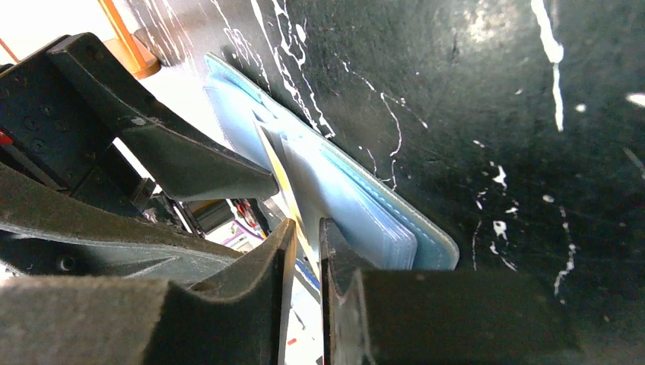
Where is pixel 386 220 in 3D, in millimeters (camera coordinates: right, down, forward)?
(20, 11, 102)

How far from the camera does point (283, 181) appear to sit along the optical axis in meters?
0.17

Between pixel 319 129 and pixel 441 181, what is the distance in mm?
53

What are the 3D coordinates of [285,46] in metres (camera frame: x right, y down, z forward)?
(-0.012, -0.045, 0.107)

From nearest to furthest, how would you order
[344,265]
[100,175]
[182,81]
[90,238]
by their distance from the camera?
[344,265], [90,238], [100,175], [182,81]

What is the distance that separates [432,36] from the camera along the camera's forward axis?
0.06m

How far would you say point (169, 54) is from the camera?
1.043 feet

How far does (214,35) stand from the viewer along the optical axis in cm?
16.3

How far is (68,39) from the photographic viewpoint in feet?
0.50

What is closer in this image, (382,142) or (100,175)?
(382,142)

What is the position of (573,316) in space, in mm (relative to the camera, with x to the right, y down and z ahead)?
(24, 12, 31)

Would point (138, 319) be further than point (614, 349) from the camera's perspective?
No

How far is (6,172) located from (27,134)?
0.03 metres

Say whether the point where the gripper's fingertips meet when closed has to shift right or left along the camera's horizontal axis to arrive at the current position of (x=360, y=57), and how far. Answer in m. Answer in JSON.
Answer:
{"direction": "right", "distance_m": 0.017}

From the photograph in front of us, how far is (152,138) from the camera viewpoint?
0.565 feet

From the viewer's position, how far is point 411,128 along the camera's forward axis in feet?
0.25

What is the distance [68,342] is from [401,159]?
0.244 feet

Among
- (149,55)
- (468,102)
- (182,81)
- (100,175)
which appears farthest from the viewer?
(149,55)

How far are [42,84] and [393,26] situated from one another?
16.0 centimetres

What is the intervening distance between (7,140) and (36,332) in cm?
14.7

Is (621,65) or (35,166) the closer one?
(621,65)

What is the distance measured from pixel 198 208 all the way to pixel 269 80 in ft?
1.11

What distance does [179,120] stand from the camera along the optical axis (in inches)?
6.90

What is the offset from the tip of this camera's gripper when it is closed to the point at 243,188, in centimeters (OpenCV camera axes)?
(-3.9, -1.6, 4.3)

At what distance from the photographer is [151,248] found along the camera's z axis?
5.31 inches

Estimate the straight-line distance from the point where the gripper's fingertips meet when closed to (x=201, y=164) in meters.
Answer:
0.07

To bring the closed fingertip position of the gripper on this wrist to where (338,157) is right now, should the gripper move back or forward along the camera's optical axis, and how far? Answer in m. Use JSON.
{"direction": "back", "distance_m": 0.037}
